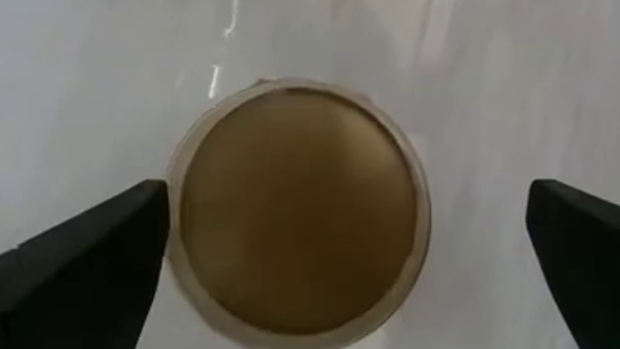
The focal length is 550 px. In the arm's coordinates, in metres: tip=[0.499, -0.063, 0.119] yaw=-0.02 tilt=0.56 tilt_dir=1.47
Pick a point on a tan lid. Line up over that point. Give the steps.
Tan lid: at (299, 191)
Going straight down, the gripper lands at: (345, 204)
Error right in the image: about -0.010 m
Error up in the image: about 0.003 m
Image right, in the arm's axes = (cos(yaw), sin(yaw)) = (cos(-0.02), sin(-0.02)) = (1.000, -0.020)
Image up, in the arm's axes = (-sin(yaw), cos(yaw)) = (0.020, 1.000)
Move = error right * image right + error up * image up = -0.010 * (1.000, -0.020) + 0.003 * (0.020, 1.000) = (-0.010, 0.003) m
Goal = tip + move = (0.499, -0.063) + (-0.010, 0.003) = (0.489, -0.060) m
Distance to move = sqrt((-0.010)^2 + 0.003^2) = 0.010 m
Lined up before moving (within 0.02 m)? 0.010 < 0.02, so yes
